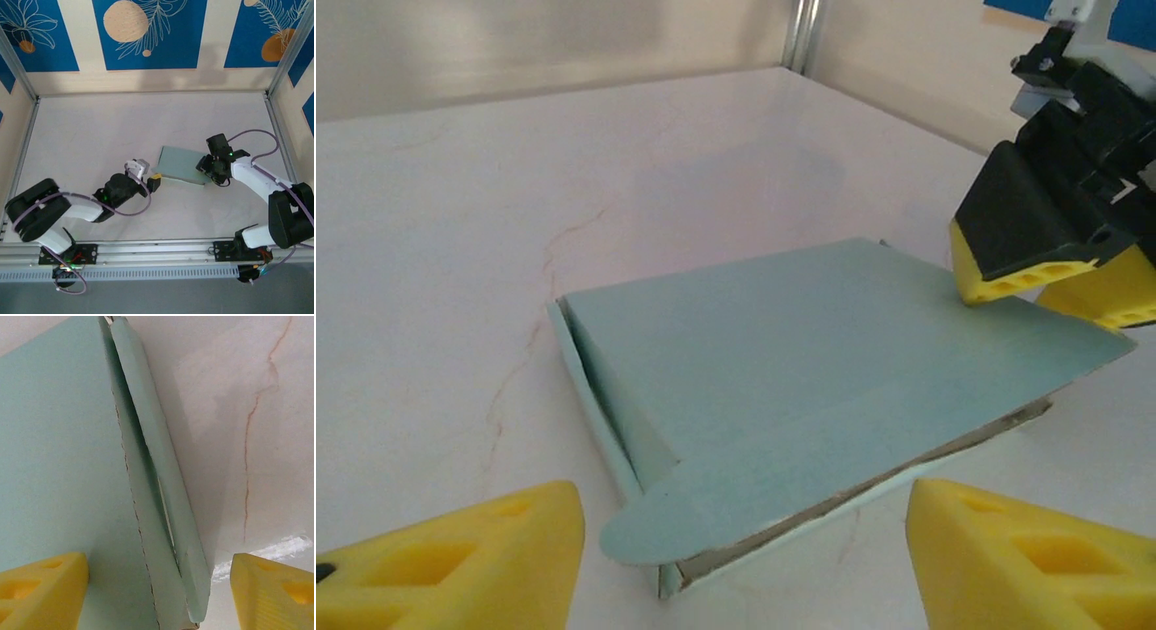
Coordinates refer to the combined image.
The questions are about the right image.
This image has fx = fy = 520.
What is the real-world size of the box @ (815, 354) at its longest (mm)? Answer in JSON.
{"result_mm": 217}
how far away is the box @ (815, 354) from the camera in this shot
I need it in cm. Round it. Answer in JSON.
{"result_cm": 21}
